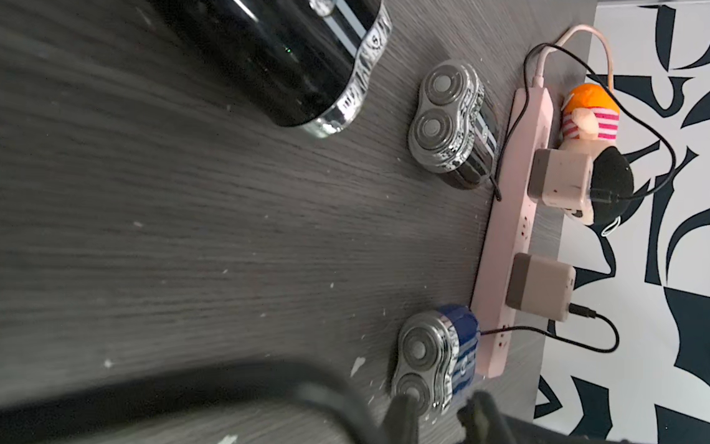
[request] Tell me which of the blue shaver at (441, 353) and the spot at pixel (219, 59) is more distant from the lens.
[reply] blue shaver at (441, 353)
[request] Distance from camera to the spot at pixel (638, 382): does it exceed 130cm? Reply YES or NO.
[reply] NO
[request] Judging from the image, how far is the blue shaver at (441, 353) from the spot at pixel (325, 15), in cm?
[reply] 17
[request] So how far away from us is the spot at pixel (136, 233) in this picture, in cm?
[reply] 12
